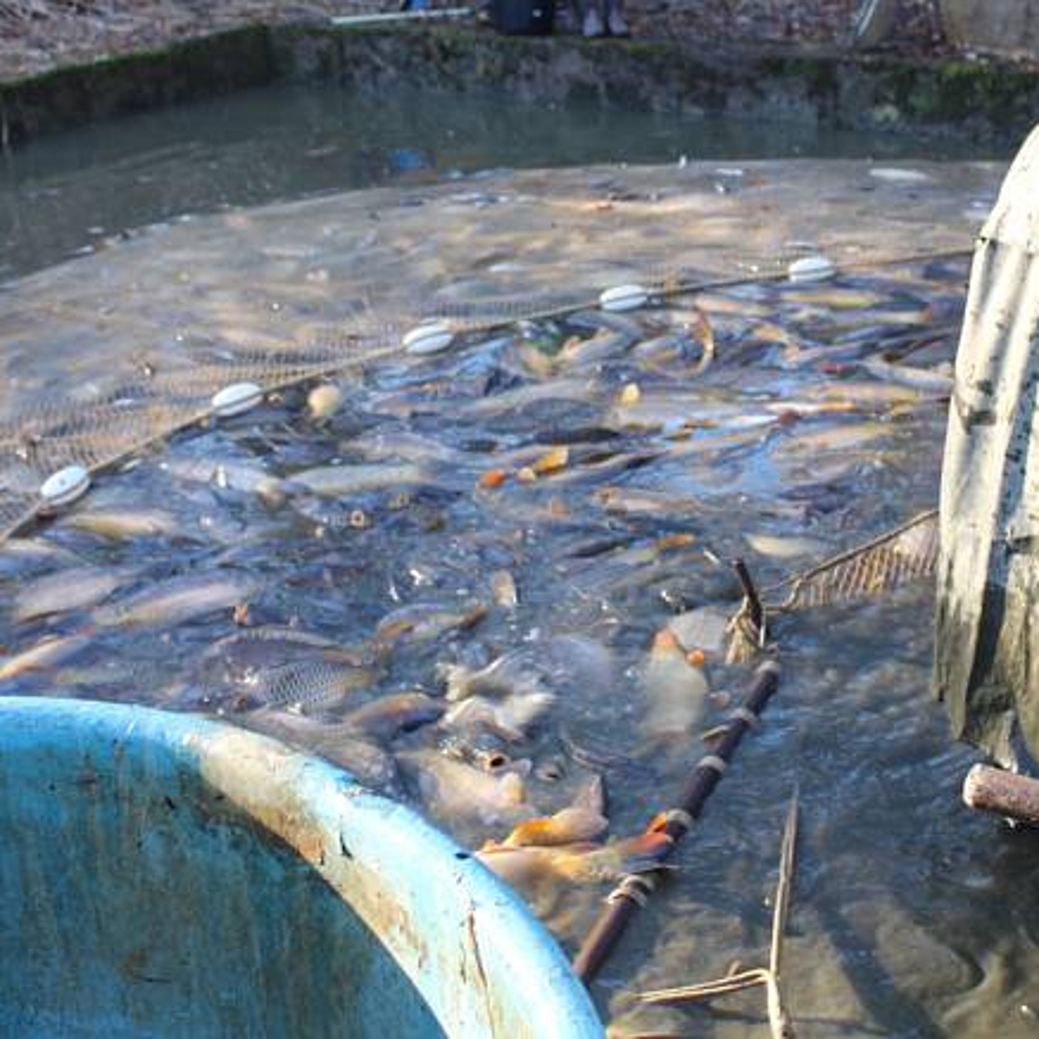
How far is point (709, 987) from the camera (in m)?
3.541
